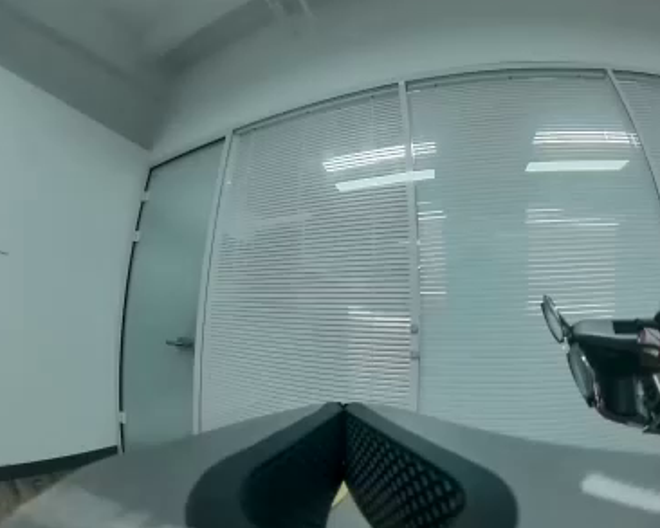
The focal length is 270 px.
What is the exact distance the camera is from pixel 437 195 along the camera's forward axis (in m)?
1.093

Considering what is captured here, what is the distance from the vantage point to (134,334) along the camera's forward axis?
1654 mm

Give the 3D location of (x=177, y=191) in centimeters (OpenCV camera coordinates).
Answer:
(-108.5, -51.2, 175.7)

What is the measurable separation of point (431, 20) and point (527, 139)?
98.6 centimetres

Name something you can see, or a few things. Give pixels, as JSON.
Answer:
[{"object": "glasses", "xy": [559, 325]}]

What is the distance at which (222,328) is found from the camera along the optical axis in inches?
53.01

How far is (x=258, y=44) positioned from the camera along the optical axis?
177.5cm

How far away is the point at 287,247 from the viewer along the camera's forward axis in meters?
1.313

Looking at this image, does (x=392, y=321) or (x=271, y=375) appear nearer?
(x=392, y=321)

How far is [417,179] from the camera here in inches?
44.78

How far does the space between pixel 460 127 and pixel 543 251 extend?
0.663m

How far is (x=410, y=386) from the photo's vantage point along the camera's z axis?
3.225 ft

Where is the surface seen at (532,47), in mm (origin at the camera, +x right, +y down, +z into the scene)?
(1070, -1140, 998)

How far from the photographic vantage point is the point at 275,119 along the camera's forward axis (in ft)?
5.010

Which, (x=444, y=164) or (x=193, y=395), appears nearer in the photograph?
(x=444, y=164)

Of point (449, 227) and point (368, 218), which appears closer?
point (449, 227)

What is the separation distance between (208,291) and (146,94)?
2136 mm

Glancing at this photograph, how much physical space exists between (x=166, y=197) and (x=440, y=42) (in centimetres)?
205.4
